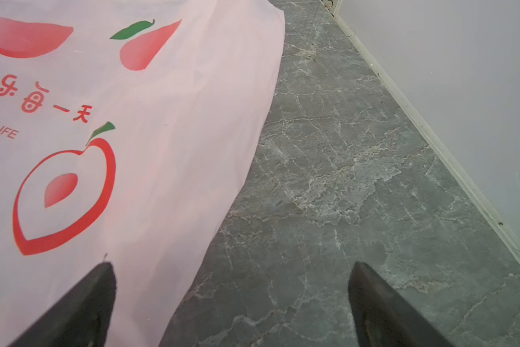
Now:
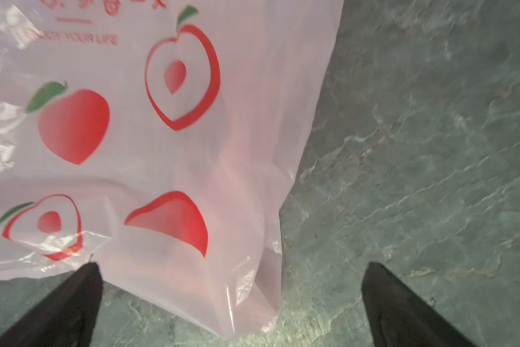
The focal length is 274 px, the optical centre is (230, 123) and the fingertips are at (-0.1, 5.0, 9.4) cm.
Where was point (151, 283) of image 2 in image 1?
out of view
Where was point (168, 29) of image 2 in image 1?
[79, 142]
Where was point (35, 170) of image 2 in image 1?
out of view
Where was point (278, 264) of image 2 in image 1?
out of view
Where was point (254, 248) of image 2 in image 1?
out of view
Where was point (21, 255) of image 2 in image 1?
out of view
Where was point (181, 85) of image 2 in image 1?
[61, 200]
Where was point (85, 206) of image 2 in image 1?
out of view
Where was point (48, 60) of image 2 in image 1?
out of view
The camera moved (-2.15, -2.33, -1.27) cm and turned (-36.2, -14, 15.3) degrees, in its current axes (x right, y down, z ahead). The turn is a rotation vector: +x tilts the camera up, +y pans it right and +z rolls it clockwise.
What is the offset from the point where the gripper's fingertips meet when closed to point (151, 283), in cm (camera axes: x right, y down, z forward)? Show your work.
In image 1: out of view, so can't triangulate
Depth ≈ 17.2 cm
Right of the camera ≈ -5.0 cm
Down from the camera ≈ 9.4 cm
Offset = (right, down, depth) - fingertips = (-5.0, 9.4, 17.2) - (-0.1, 5.0, 9.4) = (-4.9, 4.4, 7.8) cm
Would closing now pinch that exact spot? no
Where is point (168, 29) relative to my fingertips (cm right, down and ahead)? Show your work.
In image 1: (79, 142)
Lens distortion: small
With the camera's turn undone = (79, 142) rotated by (36.2, 14, -15.3) degrees = (132, -5)
Shift in x = 132 - 168 = -36 px
Pixels from centre = 132 - 230 = -98 px
Depth = (focal length · move right - pixels from centre · move ahead) / shift = (274 · (-2.15) - (-98) · (-1.27)) / (-36) = (-589.1 - 124.46) / (-36) = -713.56 / (-36) = 19.8 cm
Right of the camera ≈ -4.4 cm
Down from the camera ≈ -6.4 cm
Offset = (right, down, depth) - fingertips = (-4.4, -6.4, 19.8) - (-0.1, 5.0, 9.4) = (-4.3, -11.4, 10.4) cm
Would closing now pinch that exact spot? no
